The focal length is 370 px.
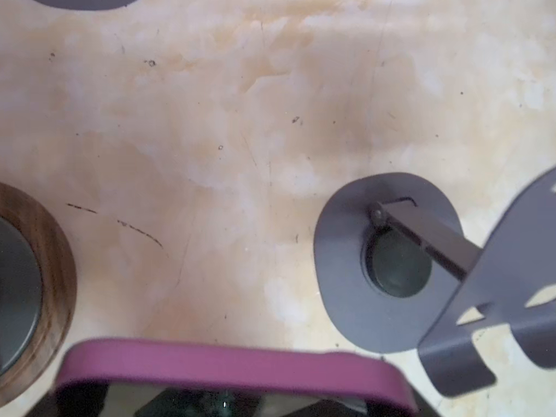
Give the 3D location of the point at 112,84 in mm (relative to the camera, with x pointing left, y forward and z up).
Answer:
(80, 166, 56)

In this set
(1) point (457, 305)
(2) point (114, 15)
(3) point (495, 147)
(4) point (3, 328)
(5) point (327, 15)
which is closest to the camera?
(1) point (457, 305)

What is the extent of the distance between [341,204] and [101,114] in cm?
12.5

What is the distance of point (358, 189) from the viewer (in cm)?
19.7

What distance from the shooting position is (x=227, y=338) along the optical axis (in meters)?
0.18

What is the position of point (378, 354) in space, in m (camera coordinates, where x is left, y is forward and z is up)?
(-0.048, 0.197, -0.067)

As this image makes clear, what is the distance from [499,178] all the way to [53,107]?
235mm

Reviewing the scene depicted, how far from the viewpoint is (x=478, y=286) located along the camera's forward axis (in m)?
0.12

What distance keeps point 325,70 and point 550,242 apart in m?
0.12

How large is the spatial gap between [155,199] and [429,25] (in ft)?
0.57

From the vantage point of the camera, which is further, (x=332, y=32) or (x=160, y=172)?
(x=332, y=32)

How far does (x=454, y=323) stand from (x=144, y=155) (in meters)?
0.14

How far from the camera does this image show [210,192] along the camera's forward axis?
0.581 ft

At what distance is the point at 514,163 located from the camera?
22.3 cm

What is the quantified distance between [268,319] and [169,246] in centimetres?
5.8

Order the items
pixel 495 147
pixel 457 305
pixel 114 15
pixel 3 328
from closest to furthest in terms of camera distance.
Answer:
pixel 457 305 < pixel 3 328 < pixel 114 15 < pixel 495 147

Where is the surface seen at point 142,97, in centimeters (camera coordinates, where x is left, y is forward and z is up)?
(6.6, 17.0, 5.1)

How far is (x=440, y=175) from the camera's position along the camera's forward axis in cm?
21.1

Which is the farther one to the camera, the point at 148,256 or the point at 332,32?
the point at 332,32

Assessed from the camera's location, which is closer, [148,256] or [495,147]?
[148,256]

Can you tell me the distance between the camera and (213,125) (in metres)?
0.18

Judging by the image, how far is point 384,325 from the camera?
0.647ft

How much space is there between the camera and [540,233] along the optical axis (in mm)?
103
